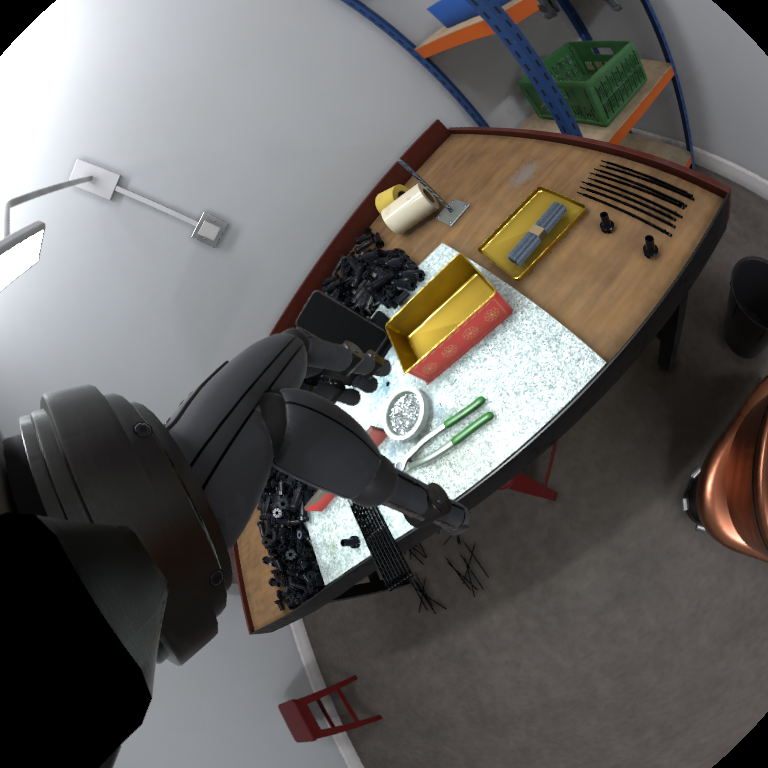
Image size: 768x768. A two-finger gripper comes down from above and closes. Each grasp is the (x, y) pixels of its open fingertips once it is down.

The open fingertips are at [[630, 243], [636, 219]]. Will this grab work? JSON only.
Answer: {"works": false, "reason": "misses"}

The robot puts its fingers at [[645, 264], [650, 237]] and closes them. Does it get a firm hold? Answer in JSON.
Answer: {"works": true}

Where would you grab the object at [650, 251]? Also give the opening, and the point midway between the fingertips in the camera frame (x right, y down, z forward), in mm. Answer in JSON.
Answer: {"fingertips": [[635, 251], [666, 248]], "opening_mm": 49, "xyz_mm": [362, -182, 271]}

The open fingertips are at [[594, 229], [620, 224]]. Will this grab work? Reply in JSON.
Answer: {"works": true}

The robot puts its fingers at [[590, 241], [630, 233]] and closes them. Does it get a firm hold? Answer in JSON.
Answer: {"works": false, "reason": "misses"}

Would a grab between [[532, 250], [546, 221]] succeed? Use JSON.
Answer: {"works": false, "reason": "too_narrow"}

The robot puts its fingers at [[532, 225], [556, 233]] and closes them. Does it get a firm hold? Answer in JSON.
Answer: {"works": true}

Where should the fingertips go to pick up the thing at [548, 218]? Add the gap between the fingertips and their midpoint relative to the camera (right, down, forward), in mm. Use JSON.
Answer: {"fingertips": [[524, 231], [555, 240]], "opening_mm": 68, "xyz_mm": [259, -247, 419]}

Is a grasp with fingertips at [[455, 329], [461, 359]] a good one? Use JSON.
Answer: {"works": true}

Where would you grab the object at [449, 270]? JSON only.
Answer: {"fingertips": [[397, 369], [418, 343]]}

